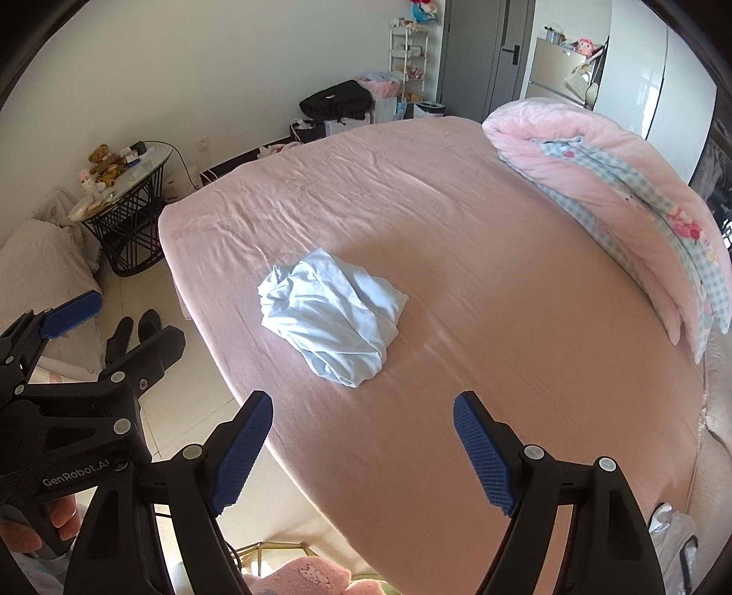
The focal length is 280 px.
Give me the range from the camera to the point at [562, 516].
A) 1.399 m B) 0.783 m C) 0.245 m D) 0.438 m
C
Let me know the depth of the pink bed at [503, 275].
A) 2.471 m B) 0.852 m C) 0.500 m D) 1.451 m
C
What depth would a depth sensor at the camera report for the point at [216, 457]?
A) 0.070 m B) 0.050 m
A
Estimate depth: the point at [386, 473].
A) 0.304 m B) 0.189 m C) 0.790 m D) 0.490 m
A
I need the actual distance from the point at [551, 406] to the point at [216, 457], not the on-screen one.
A) 1.902 m B) 0.445 m C) 0.920 m D) 3.932 m
B
How far does the camera sit from the point at [551, 406]?
A) 0.348 m B) 0.969 m C) 0.209 m D) 0.581 m
A
